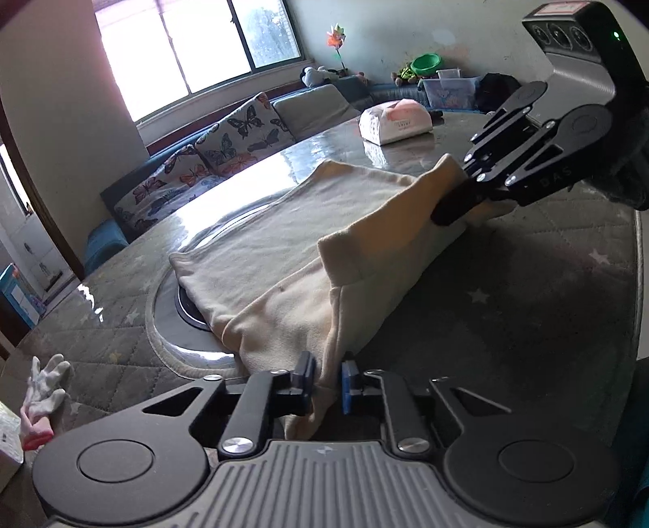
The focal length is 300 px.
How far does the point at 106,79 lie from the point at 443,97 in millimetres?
2352

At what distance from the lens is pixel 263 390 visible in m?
0.090

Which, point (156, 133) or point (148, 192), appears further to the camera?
point (156, 133)

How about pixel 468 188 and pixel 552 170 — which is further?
pixel 468 188

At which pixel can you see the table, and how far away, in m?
(548, 293), 0.179 m

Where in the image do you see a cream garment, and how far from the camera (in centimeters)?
(292, 244), 32.0 centimeters

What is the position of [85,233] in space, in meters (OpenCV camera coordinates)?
(-1.522, -0.328, 1.443)

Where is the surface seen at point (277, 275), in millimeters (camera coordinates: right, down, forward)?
(-46, -9, 284)

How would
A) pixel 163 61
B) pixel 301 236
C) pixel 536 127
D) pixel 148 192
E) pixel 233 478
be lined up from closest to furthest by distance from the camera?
pixel 233 478 < pixel 536 127 < pixel 301 236 < pixel 148 192 < pixel 163 61

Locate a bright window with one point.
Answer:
[195,45]

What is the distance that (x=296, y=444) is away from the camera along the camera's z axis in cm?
6.0

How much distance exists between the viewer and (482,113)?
1.607 metres

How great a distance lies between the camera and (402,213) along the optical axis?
0.175 meters

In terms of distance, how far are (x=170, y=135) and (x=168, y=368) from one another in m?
2.199

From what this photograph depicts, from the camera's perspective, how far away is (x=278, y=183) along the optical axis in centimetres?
48.3

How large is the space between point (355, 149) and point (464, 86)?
185.0 centimetres

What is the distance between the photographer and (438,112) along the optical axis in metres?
0.585

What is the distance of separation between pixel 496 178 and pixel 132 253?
0.556 metres

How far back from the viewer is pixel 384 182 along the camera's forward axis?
363 mm

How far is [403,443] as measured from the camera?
0.199ft
